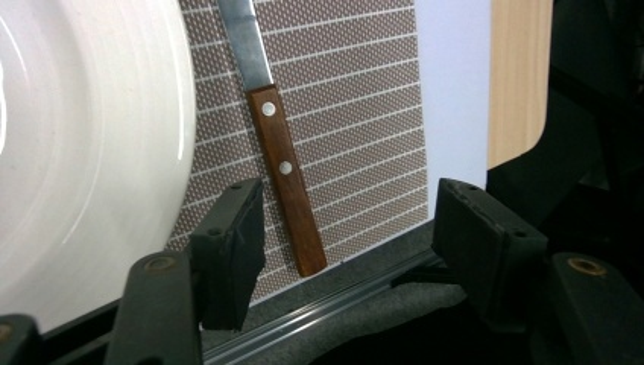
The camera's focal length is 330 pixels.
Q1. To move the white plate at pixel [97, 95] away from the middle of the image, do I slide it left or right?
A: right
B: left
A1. B: left

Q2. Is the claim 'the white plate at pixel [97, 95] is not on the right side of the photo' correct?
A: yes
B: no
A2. A: yes

